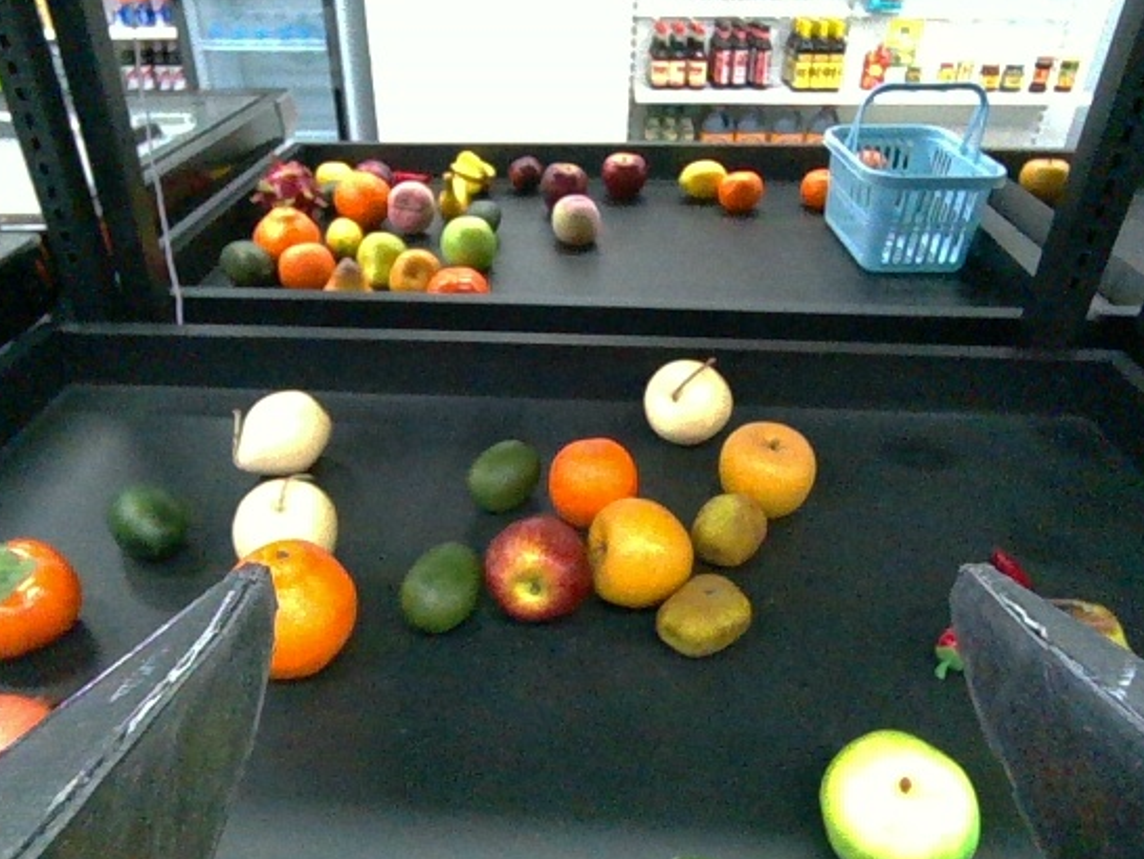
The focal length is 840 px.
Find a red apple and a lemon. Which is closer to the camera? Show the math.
Red apple: pixel (535, 564), depth ≈ 63.1 cm
Lemon: pixel (700, 179), depth ≈ 156.6 cm
Depths: 63.1 < 156.6
Answer: red apple
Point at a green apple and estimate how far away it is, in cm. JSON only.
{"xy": [902, 811], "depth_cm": 46.7}
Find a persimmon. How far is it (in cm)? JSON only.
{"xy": [9, 596], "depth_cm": 59.5}
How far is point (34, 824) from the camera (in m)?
0.061
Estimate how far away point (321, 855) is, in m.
0.502
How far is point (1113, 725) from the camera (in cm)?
7.5
